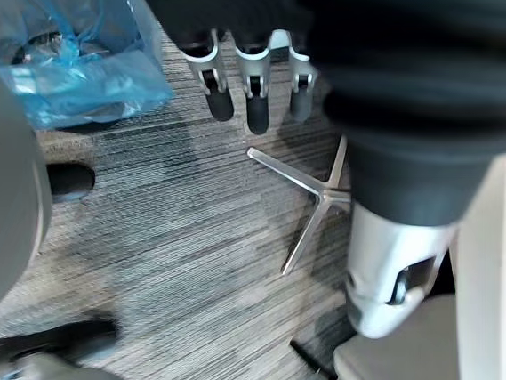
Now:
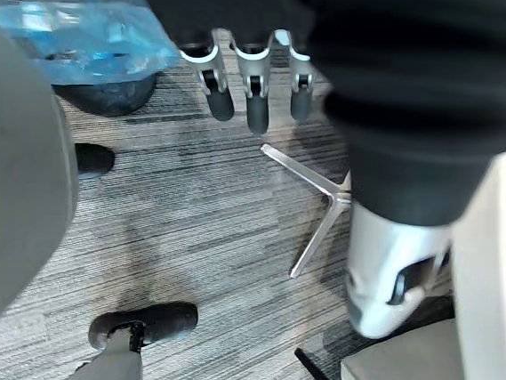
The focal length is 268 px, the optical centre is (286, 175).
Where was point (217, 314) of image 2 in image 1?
[214, 318]
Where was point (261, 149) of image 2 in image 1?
[246, 152]
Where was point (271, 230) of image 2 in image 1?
[261, 232]
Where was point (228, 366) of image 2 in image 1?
[228, 365]
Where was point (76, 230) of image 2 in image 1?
[63, 254]
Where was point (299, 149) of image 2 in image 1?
[284, 149]
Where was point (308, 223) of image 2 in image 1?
[296, 222]
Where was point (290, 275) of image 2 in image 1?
[282, 273]
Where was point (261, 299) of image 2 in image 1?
[256, 299]
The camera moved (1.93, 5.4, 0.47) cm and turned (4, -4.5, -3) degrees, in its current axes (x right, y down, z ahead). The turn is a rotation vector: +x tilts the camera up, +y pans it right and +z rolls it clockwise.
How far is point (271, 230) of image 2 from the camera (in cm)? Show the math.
Same point in image 1: (261, 232)
Lens distortion: small
With the camera's turn undone = (261, 232) rotated by (-4, 4.5, 3) degrees = (278, 251)
Disparity in y = 251 - 230 = 21 px
Pixels from centre = 251 - 175 = 76 px
Depth = (focal length * move down - pixels from centre * move ahead) / disparity = (268 * 5.4 - 76 * 0.47) / 21 = (1447.2 - 35.72) / 21 = 1411.48 / 21 = 67.2 cm
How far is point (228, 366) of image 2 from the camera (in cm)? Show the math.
Same point in image 1: (228, 365)
Lens distortion: small
With the camera's turn undone = (228, 365) rotated by (-4, 4.5, 3) degrees = (237, 388)
Disparity in y = 388 - 366 = 22 px
Pixels from centre = 388 - 175 = 213 px
Depth = (focal length * move down - pixels from centre * move ahead) / disparity = (268 * 5.4 - 213 * 0.47) / 22 = (1447.2 - 100.11) / 22 = 1347.09 / 22 = 61.2 cm
